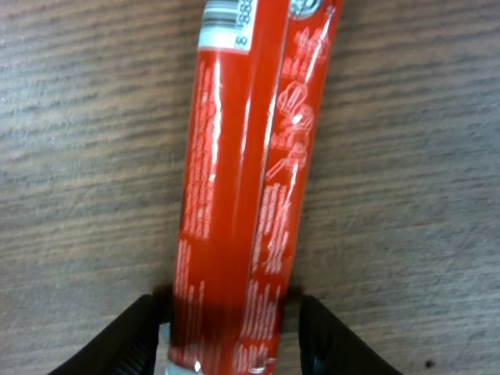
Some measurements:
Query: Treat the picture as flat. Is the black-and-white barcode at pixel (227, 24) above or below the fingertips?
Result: Above.
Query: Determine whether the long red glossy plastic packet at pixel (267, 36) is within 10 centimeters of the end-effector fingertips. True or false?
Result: True.
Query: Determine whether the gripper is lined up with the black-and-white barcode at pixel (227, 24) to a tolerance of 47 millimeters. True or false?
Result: False.
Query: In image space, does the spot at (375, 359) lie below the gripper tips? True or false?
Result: True.
